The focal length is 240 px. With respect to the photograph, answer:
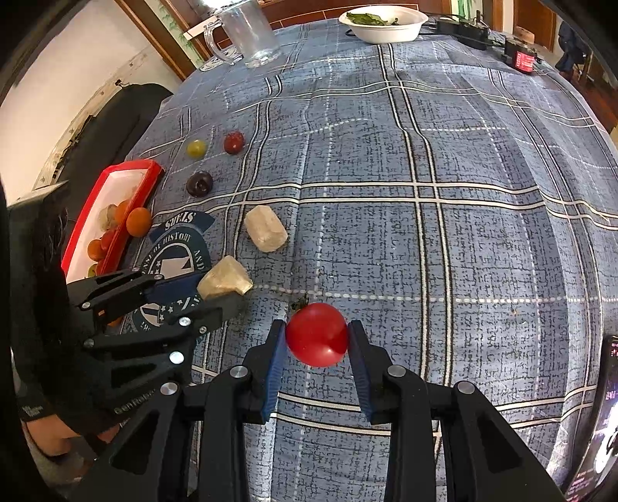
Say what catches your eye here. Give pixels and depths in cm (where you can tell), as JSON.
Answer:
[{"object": "orange", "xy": [138, 222], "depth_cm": 21.8}, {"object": "red-rimmed tray", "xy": [115, 201]}, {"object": "red tomato", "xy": [317, 334], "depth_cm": 10.7}, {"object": "printed emblem", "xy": [178, 254], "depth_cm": 20.5}]

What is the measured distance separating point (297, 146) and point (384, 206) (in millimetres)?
105

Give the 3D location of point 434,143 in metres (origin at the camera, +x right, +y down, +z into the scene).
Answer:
(0.101, -0.103, 0.163)

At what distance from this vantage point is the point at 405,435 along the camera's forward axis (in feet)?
0.159

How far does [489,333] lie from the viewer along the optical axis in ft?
0.371

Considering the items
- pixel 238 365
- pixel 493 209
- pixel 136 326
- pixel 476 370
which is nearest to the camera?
pixel 238 365

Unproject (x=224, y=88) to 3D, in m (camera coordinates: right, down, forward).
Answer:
(-0.165, -0.323, 0.320)

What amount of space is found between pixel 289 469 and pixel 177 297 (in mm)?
146

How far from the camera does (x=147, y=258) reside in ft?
0.714

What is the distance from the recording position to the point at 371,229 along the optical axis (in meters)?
0.159

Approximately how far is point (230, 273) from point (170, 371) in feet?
0.267

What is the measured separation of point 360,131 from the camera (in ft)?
0.616

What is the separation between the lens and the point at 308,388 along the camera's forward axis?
5.25 inches

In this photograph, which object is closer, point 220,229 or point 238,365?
point 238,365

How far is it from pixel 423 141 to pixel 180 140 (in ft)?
1.096

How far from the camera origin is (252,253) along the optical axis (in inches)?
7.04

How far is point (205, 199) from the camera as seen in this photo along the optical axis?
0.712 feet

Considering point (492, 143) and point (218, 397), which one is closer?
point (218, 397)
